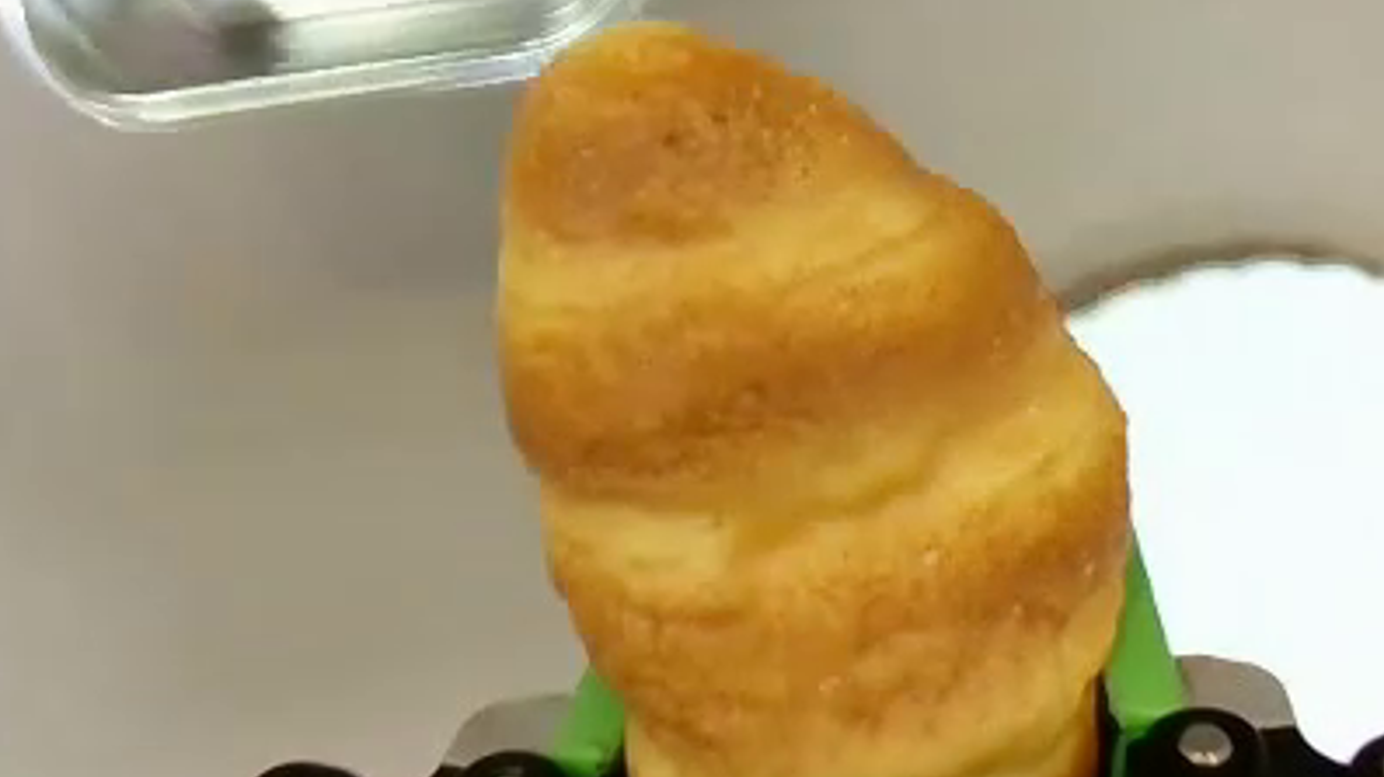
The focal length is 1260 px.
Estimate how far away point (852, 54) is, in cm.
27.8
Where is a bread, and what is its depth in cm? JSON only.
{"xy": [817, 433], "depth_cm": 9.6}
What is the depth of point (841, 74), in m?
0.280
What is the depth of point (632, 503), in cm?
9.8
